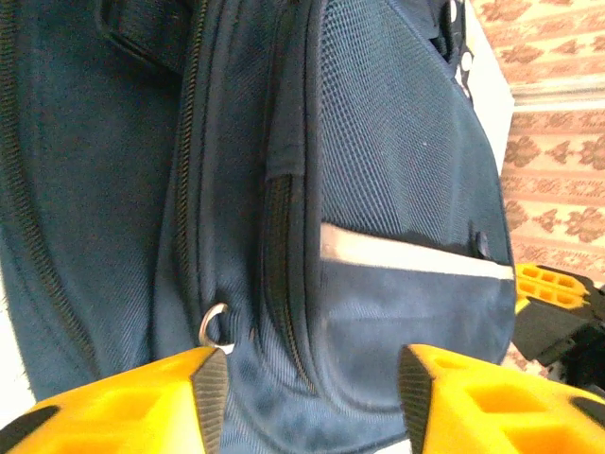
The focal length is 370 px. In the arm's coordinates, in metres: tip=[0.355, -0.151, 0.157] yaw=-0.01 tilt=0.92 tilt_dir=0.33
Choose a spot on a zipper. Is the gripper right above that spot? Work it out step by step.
Zipper: at (60, 303)
Spot straight below the gripper: (222, 323)
Gap right in the image ≈ -0.031 m
Gap up in the image ≈ 0.005 m
Image right, in the arm's axes = (cos(yaw), sin(yaw)) = (cos(-0.01), sin(-0.01)) = (1.000, -0.010)
Image up, in the arm's axes = (-sin(yaw), cos(yaw)) = (0.010, 1.000)
Move = gap right × image right + gap up × image up = -0.031 × (1.000, -0.010) + 0.005 × (0.010, 1.000) = (-0.031, 0.005) m
Goal = tip + move = (0.355, -0.151) + (-0.031, 0.005) = (0.324, -0.146) m
Length of the move = √((-0.031)² + 0.005²) = 0.031 m
Lined up (within 0.02 m)? 0.031 ≥ 0.02, so no
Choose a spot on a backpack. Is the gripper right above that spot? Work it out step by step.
Backpack: at (269, 96)
Spot straight below the gripper: (222, 323)
Gap right in the image ≈ 0.025 m
Gap up in the image ≈ 0.071 m
Image right, in the arm's axes = (cos(yaw), sin(yaw)) = (cos(-0.01), sin(-0.01)) = (1.000, -0.010)
Image up, in the arm's axes = (-sin(yaw), cos(yaw)) = (0.010, 1.000)
Move = gap right × image right + gap up × image up = 0.025 × (1.000, -0.010) + 0.071 × (0.010, 1.000) = (0.026, 0.071) m
Goal = tip + move = (0.355, -0.151) + (0.026, 0.071) = (0.381, -0.080) m
Length of the move = √(0.026² + 0.071²) = 0.076 m
Lined up (within 0.02 m)? 0.076 ≥ 0.02, so no
